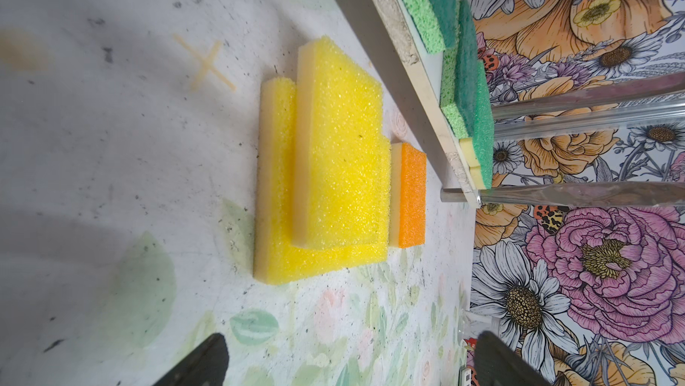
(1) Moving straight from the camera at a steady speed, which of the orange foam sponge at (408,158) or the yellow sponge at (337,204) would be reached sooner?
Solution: the yellow sponge
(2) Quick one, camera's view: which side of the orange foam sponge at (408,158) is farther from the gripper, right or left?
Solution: right
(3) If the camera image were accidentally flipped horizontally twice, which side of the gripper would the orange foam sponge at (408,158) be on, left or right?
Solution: right
